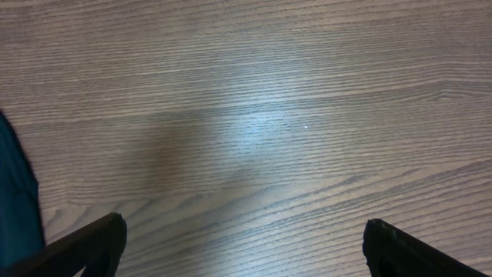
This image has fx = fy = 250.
From the end effector fingertips to the black garment located at (x=21, y=231) it is 0.280 meters.
